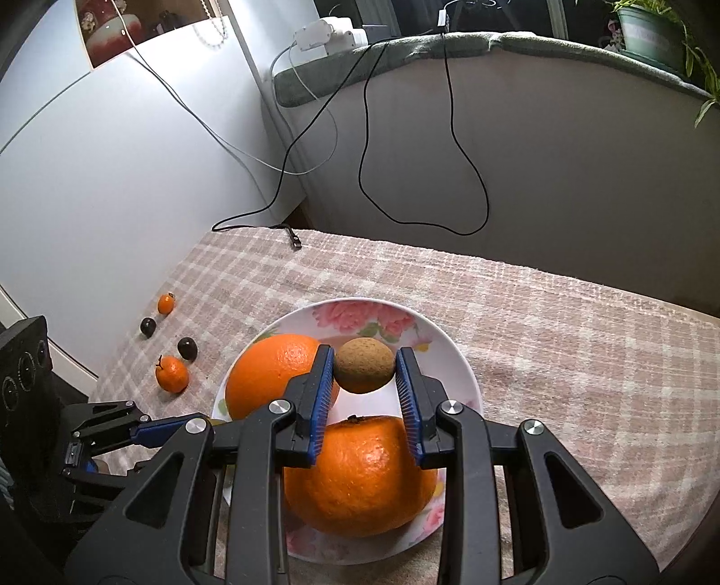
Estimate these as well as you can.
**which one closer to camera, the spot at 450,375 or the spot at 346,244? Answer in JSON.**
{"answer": "spot at 450,375"}

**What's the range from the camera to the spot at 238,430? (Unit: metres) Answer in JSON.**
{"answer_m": 0.071}

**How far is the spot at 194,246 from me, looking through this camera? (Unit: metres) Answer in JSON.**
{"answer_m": 0.417}

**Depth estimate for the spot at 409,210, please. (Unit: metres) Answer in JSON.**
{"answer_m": 0.559}

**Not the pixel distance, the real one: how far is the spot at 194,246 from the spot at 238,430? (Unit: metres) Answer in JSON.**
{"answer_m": 0.444}

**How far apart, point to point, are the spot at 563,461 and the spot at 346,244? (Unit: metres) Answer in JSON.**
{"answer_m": 0.277}

